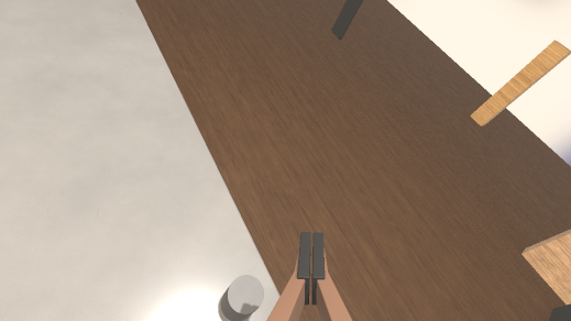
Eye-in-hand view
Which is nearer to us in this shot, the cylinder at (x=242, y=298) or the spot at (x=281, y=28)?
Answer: cylinder at (x=242, y=298)
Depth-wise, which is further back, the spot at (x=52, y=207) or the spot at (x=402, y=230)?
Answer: spot at (x=402, y=230)
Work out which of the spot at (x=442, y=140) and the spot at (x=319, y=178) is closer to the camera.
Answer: spot at (x=319, y=178)
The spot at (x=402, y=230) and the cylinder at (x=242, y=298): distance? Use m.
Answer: 1.40
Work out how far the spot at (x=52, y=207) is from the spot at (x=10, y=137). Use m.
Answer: 0.07
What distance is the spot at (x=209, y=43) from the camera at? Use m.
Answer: 1.83
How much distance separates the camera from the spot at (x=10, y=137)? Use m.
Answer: 0.25
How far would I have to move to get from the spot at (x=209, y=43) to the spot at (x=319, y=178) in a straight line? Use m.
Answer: 1.12
